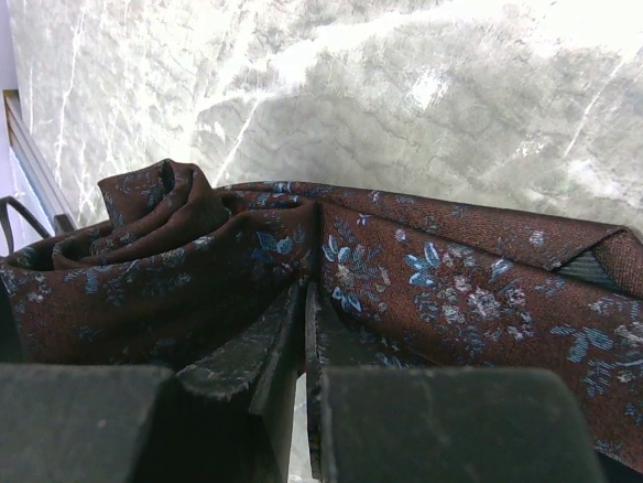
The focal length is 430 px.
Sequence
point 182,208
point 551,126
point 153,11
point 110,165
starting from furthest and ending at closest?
point 110,165 > point 153,11 > point 182,208 > point 551,126

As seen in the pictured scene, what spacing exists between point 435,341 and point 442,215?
0.033m

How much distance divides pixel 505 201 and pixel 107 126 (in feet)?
0.862

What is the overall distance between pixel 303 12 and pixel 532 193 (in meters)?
0.086

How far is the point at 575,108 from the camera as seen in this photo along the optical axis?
0.084 meters

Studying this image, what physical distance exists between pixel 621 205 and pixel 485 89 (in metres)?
0.037

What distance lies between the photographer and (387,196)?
0.398 feet

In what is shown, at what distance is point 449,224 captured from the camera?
108mm

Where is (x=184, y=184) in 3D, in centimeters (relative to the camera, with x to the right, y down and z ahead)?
(-4.0, -1.7, 12.6)

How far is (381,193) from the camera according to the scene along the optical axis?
0.123 meters

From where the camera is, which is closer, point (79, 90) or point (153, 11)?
point (153, 11)

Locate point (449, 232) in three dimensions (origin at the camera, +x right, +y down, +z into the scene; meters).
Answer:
(0.032, -0.002, 0.109)

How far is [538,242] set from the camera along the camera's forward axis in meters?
0.091

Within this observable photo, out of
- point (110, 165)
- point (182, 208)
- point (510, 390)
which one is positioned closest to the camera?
point (510, 390)

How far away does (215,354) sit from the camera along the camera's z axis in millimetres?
86

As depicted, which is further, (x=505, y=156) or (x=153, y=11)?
(x=153, y=11)

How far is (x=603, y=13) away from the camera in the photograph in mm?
77

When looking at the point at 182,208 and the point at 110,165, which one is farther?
the point at 110,165

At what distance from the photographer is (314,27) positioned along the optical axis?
12.8 cm

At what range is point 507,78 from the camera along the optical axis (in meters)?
0.092

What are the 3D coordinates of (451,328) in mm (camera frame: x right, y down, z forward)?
(32, 22, 108)

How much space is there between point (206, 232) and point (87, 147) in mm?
251

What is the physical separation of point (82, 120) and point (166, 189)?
238 mm
